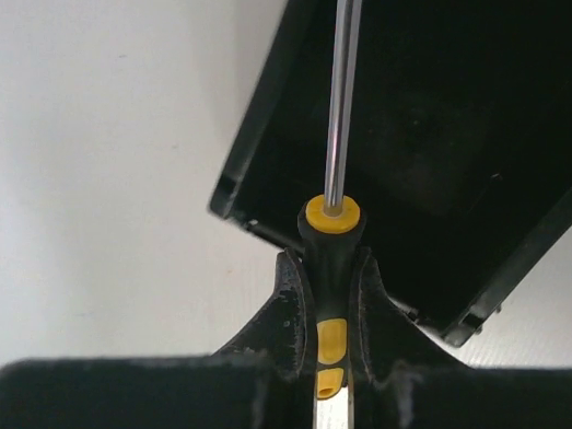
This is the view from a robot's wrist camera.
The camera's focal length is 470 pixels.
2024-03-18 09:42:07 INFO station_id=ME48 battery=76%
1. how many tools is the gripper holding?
the gripper is holding one tool.
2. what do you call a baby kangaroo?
a joey
3. Is the surface at column 126, row 151 more in the foreground than the screwdriver at column 330, row 232? Answer yes or no.
no
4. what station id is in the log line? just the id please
ME48
5. Does the bin at column 529, row 89 sit beyond the 9 cm mark from the camera? Answer yes or no.
yes
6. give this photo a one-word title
screwdriver
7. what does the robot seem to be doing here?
moving a screwdriver at a black bin
